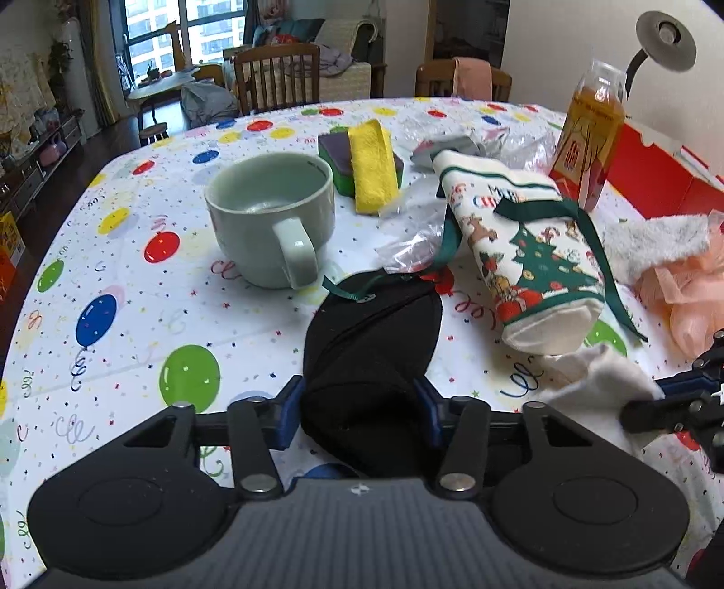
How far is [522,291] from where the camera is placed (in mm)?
177

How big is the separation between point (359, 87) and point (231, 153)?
169.7cm

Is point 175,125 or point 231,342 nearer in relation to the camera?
point 231,342

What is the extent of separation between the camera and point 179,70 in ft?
10.203

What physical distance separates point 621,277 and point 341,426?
0.310m

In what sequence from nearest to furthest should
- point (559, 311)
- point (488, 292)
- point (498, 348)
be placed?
point (559, 311)
point (498, 348)
point (488, 292)

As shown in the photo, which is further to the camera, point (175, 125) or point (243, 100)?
point (175, 125)

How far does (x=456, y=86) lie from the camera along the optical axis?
1022 millimetres

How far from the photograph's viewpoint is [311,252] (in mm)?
183

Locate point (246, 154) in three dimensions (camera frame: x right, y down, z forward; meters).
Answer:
(-0.152, -0.197, 0.409)

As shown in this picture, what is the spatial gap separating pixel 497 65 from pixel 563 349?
3516 mm

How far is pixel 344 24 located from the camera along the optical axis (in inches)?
65.52

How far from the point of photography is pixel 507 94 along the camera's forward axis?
1071 mm

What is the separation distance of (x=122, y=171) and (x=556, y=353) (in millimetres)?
593

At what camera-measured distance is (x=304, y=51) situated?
1.404 metres

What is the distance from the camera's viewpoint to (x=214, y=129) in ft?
1.595

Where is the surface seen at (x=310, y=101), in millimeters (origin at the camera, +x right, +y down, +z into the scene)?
(-271, -1098, 1620)

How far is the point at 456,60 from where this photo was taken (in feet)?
3.142

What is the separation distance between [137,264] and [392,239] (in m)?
0.236

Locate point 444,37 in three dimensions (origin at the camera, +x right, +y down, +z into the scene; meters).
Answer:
(0.998, -3.104, 3.015)

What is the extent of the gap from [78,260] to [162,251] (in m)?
0.120

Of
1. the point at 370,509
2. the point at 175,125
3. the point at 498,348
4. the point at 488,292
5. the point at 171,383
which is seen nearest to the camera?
the point at 370,509

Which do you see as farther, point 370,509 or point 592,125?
point 592,125
